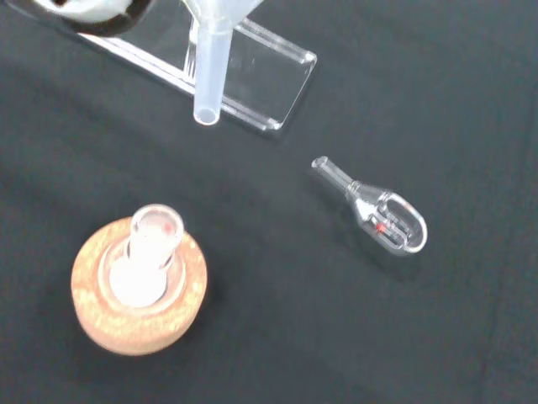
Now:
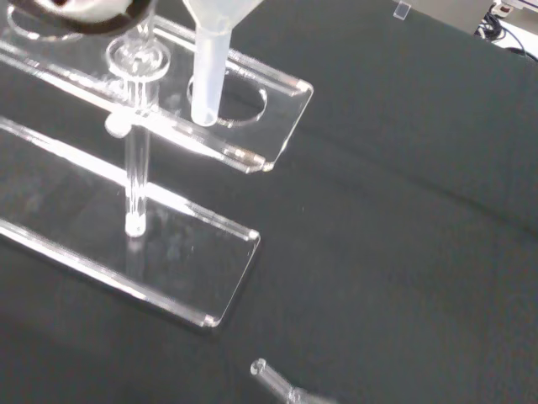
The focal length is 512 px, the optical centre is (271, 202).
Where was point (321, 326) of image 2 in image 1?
[375, 140]
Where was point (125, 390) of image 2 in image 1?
[199, 172]
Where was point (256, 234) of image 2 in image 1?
[313, 56]
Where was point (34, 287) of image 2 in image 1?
[106, 79]
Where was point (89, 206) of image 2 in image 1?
[151, 15]
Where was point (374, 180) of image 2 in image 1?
[424, 20]
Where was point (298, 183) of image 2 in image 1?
[350, 15]
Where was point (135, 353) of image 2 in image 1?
[206, 144]
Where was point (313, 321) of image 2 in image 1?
[368, 135]
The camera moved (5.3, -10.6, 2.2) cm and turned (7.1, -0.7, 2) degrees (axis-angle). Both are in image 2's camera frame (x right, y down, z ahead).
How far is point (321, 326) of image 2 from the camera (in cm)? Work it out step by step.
Same point in image 1: (375, 140)
Lens distortion: small
With the camera's turn undone = (375, 140) rotated by (-7.1, 0.7, -2) degrees = (380, 200)
Parallax in y = 200 - 326 = -126 px
Pixels from centre = 200 - 202 = -2 px
Depth = (focal length * move down - pixels from centre * move ahead) / parallax = (512 * (-10.6) - (-2) * 2.2) / (-126) = (-5427.2 - (-4.4)) / (-126) = -5422.8 / (-126) = 43.0 cm
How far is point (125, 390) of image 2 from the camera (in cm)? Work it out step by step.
Same point in image 1: (199, 172)
Lens distortion: small
With the camera's turn undone = (199, 172) rotated by (-7.1, 0.7, -2) degrees = (205, 238)
Parallax in y = 238 - 390 = -152 px
Pixels from centre = 238 - 202 = 36 px
Depth = (focal length * move down - pixels from centre * move ahead) / parallax = (512 * (-10.6) - 36 * 2.2) / (-152) = (-5427.2 - 79.2) / (-152) = -5506.4 / (-152) = 36.2 cm
